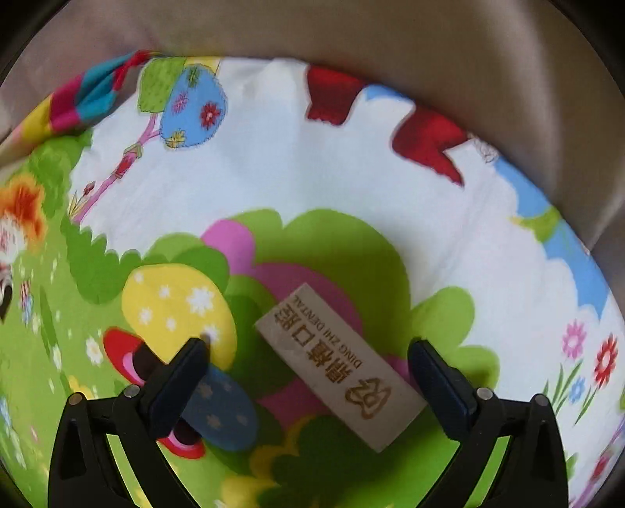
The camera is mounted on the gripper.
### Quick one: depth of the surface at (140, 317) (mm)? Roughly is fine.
~115mm.

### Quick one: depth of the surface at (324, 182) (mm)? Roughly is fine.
~122mm.

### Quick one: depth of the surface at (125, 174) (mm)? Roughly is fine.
~167mm.

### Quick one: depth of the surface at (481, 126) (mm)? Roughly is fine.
~79mm.

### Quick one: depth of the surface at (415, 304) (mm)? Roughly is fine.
~104mm.

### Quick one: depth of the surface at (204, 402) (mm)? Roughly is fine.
~99mm.

